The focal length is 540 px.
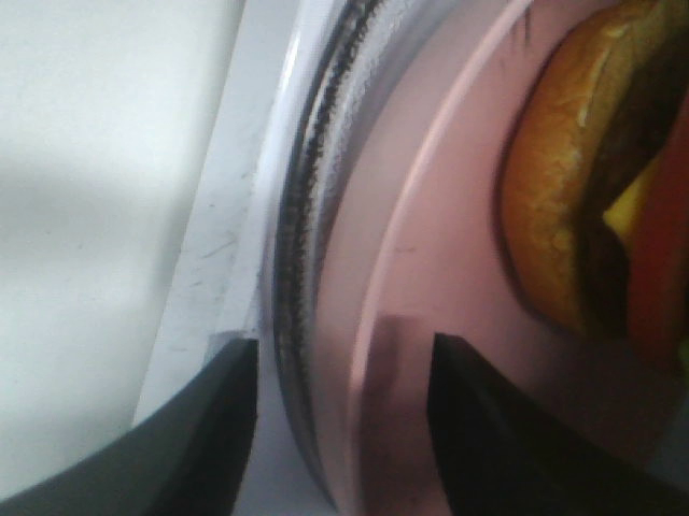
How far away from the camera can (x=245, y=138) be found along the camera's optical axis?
0.124 metres

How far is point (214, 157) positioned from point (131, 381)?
0.079 m

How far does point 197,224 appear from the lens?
135 millimetres

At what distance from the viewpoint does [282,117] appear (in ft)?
0.384

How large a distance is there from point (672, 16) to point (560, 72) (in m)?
0.034

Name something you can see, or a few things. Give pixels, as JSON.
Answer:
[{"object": "clear glass turntable", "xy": [313, 215]}]

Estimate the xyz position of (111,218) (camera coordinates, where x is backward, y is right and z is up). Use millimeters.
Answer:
(-151, -65, 5)

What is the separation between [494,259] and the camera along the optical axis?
0.553ft

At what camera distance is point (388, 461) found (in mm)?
153

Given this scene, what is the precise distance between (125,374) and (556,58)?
156mm

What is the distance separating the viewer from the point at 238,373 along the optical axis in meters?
0.100

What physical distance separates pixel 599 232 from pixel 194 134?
115mm

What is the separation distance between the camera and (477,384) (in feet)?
0.308

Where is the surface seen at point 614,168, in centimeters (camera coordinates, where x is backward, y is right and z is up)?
(-13.9, 6.9, 1.8)

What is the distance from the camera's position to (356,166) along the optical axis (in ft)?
0.374

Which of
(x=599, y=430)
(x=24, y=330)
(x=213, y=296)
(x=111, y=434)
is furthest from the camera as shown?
(x=599, y=430)

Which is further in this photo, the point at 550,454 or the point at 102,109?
the point at 102,109

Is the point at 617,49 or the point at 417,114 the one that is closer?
the point at 417,114
